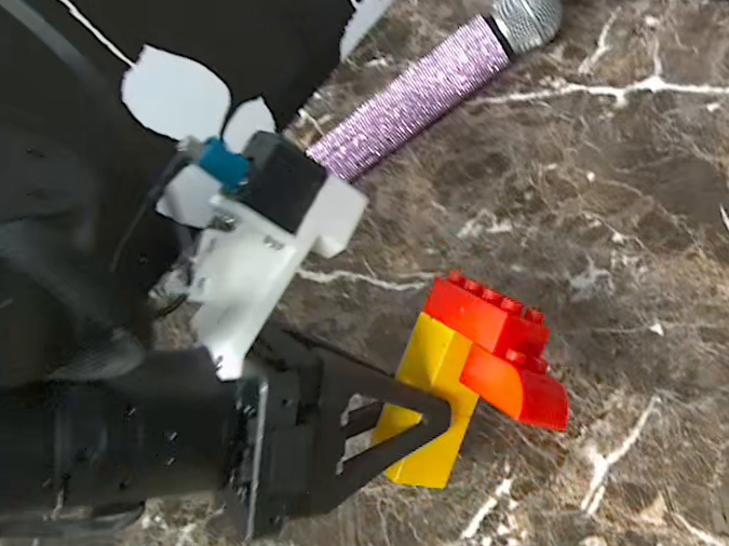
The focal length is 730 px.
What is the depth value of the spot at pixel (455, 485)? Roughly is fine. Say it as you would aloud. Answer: Forty-two centimetres.
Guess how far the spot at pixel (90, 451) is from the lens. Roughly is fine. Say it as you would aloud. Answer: Thirty-one centimetres.
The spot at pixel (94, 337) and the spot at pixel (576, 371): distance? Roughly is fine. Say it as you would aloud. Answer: Twenty-four centimetres.
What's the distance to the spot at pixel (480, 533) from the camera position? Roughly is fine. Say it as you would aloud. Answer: Forty centimetres.
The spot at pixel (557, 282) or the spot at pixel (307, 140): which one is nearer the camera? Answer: The spot at pixel (557, 282).
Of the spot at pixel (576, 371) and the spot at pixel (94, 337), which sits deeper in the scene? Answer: The spot at pixel (576, 371).
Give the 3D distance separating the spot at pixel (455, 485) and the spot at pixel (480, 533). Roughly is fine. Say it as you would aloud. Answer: Three centimetres.
